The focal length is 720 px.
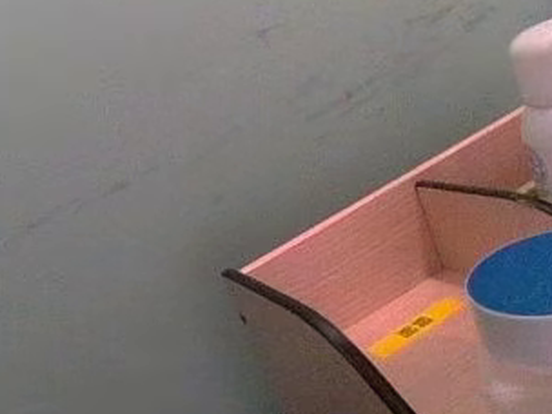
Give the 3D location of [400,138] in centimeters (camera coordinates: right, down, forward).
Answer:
(7.7, -4.3, 46.3)

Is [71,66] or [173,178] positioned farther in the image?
[173,178]

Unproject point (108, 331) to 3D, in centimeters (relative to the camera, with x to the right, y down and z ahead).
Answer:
(-10.0, 7.3, 41.9)

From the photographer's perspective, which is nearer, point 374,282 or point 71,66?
point 71,66

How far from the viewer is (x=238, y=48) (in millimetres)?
391

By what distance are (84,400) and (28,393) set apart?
0.039 m

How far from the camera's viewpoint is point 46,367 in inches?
15.89

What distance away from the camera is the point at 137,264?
41.1 centimetres

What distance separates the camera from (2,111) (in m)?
0.345

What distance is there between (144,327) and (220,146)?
0.394 feet

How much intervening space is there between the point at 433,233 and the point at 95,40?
0.700ft

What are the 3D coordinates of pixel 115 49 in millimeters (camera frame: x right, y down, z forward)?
(-83, -81, 361)

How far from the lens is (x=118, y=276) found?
408 millimetres

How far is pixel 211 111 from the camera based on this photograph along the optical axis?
396mm

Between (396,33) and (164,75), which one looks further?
(396,33)

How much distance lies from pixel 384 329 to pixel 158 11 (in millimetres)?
206

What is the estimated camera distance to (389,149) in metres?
0.461

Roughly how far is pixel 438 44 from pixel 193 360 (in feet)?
0.815

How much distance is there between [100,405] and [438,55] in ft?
0.986

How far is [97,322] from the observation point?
0.411m

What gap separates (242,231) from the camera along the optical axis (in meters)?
0.435
